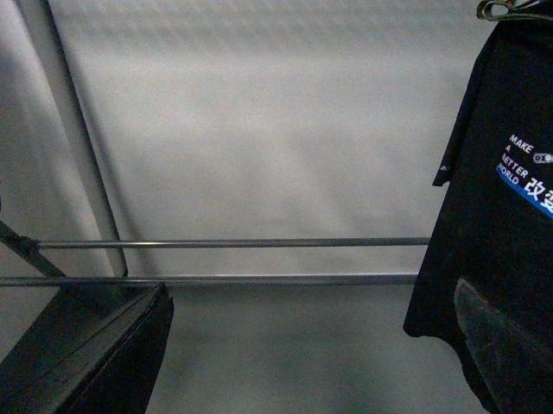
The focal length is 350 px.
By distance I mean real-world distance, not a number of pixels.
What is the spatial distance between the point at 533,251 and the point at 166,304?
63.3 centimetres

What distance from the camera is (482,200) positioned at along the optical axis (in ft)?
2.10

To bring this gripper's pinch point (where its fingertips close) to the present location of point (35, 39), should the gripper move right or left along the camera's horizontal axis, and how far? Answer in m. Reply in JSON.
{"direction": "left", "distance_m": 0.857}

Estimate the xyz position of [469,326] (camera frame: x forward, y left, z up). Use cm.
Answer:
(9.2, -5.2, -3.1)

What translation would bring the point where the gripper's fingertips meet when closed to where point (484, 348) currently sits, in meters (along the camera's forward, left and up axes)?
(-0.014, -0.045, -0.012)

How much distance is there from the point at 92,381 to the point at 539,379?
8.9 cm

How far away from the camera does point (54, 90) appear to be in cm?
129.9

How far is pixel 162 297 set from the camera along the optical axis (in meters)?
0.09

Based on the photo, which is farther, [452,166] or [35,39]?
[35,39]

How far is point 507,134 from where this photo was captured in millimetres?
559

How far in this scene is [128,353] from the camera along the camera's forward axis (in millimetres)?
75

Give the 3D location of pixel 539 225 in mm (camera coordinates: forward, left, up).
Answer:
(530, -408, -22)

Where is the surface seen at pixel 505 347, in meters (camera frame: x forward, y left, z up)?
(0.079, -0.053, -0.032)

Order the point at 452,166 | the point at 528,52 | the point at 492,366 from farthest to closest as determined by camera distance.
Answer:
the point at 452,166 > the point at 528,52 > the point at 492,366

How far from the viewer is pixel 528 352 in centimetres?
7.3

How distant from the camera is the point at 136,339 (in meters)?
0.08

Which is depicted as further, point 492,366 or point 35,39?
point 35,39

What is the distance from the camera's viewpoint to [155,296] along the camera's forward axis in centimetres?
9.0

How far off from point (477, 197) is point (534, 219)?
0.399 feet

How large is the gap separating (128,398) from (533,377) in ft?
0.29

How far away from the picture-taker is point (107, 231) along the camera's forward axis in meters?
1.72

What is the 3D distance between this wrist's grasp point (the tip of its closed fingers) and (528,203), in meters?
0.59

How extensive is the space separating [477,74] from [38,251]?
4.715ft

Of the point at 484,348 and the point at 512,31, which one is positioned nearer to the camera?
the point at 484,348

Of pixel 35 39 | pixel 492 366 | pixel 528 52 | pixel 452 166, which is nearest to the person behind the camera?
pixel 492 366
